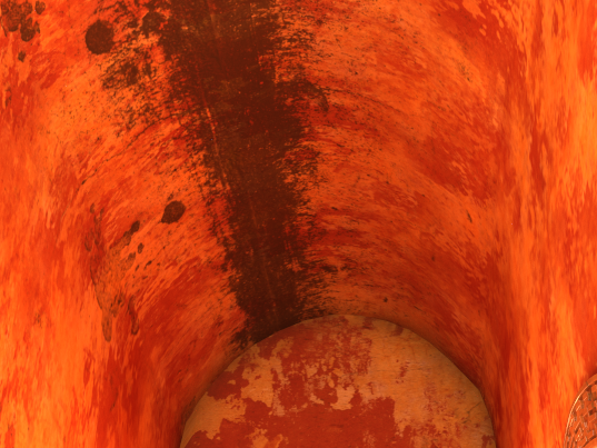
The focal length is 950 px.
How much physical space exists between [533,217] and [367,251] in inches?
87.1

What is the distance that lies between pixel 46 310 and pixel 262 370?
2559 millimetres

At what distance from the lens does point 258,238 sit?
591 cm

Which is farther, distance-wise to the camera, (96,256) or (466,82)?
(96,256)

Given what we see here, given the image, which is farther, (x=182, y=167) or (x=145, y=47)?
(x=182, y=167)

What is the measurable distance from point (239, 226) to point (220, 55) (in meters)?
1.21

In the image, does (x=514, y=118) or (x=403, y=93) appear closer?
(x=514, y=118)

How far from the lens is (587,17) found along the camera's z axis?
2798 mm

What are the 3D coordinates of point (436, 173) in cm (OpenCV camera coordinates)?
(73, -27, 512)

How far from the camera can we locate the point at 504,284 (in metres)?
4.89

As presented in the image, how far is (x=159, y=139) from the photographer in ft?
16.4

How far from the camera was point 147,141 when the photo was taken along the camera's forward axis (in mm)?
4918

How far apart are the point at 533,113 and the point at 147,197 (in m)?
2.17

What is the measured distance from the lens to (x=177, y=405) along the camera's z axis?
240 inches

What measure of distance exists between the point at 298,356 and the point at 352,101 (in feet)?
6.84

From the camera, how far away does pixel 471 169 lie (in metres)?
4.78

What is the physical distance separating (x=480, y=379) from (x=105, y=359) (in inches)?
96.6

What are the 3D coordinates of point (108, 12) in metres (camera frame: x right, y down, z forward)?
(-0.81, -0.89, 4.38)

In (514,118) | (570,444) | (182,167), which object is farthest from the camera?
(182,167)

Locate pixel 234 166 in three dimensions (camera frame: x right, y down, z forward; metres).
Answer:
(-0.35, -0.31, 5.41)

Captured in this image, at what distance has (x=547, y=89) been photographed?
346cm

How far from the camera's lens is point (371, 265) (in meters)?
6.17

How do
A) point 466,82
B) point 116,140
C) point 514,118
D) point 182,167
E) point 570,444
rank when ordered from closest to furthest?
point 570,444, point 514,118, point 466,82, point 116,140, point 182,167
